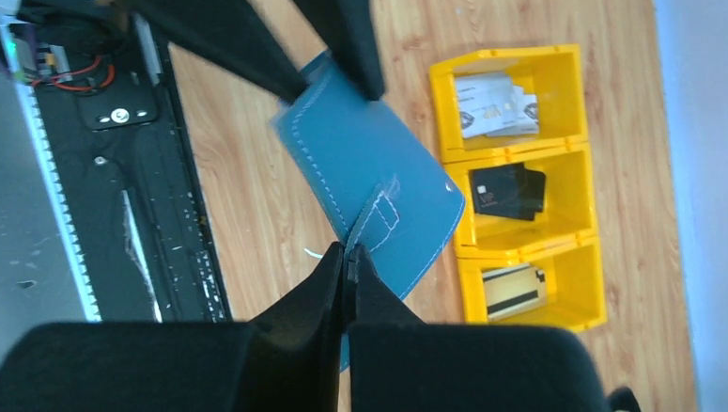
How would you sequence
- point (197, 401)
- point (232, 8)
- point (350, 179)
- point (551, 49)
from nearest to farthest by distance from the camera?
point (197, 401)
point (232, 8)
point (350, 179)
point (551, 49)

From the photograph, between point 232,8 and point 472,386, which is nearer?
point 472,386

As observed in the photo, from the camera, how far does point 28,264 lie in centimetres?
40.3

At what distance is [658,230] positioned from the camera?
649 mm

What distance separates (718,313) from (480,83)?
0.560 meters

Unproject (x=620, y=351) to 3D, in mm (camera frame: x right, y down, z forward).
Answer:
(411, 232, 642)

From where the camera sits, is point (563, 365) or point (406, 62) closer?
point (563, 365)

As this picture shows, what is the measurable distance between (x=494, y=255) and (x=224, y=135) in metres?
0.342

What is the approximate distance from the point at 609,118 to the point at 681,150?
0.155m

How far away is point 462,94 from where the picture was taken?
1.711 ft

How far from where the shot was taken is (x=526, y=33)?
1.815 ft

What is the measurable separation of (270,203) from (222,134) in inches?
3.70

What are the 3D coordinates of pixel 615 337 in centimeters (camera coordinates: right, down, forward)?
(40.0, 20.8, 63.7)

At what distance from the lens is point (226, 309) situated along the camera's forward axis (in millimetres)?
464

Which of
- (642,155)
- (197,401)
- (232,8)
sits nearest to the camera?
(197,401)

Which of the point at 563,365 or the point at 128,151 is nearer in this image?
the point at 563,365

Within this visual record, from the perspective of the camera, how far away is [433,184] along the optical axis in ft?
0.546

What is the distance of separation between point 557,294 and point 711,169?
1.043 feet

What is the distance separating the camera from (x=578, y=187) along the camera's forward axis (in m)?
0.519

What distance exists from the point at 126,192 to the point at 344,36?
1.253ft

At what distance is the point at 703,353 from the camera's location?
693mm

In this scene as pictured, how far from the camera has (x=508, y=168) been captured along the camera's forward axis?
0.544m

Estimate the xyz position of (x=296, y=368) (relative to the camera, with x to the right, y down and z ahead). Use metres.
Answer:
(-0.008, 0.020, 0.049)
